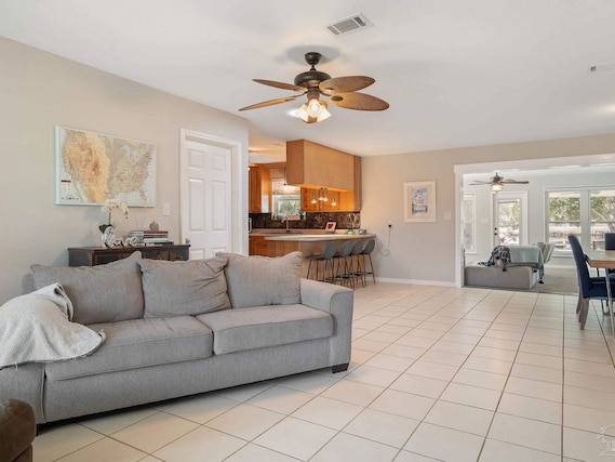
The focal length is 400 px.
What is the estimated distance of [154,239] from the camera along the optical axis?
3.75 metres

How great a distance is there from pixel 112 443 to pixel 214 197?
10.8 ft

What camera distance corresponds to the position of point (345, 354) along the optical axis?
2.97 meters

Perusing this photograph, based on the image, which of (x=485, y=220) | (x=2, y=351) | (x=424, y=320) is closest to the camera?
(x=2, y=351)

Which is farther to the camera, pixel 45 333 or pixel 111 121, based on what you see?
pixel 111 121

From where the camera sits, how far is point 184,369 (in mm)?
2438

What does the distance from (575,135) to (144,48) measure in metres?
6.26

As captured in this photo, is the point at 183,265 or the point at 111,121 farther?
the point at 111,121

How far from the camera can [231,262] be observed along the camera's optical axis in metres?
3.33

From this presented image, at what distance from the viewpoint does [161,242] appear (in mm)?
3793

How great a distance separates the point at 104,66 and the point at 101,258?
5.66 ft

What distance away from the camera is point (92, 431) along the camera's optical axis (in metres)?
2.18

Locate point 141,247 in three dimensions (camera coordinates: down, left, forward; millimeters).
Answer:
(145, 1490, 3564)

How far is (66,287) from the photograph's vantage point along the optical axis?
257 centimetres

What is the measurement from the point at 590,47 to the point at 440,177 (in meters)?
4.21

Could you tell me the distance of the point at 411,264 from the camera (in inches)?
300

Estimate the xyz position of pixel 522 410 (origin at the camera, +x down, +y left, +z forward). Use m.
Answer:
(1.08, -1.30, 2.38)

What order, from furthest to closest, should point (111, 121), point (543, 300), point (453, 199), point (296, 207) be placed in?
point (296, 207), point (453, 199), point (543, 300), point (111, 121)

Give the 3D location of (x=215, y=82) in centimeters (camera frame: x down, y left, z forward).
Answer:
(-147, 91, 394)

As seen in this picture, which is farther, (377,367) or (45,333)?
(377,367)

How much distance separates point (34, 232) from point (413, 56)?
3405 mm

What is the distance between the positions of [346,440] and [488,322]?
10.3 ft

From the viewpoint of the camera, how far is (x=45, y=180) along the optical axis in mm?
3260
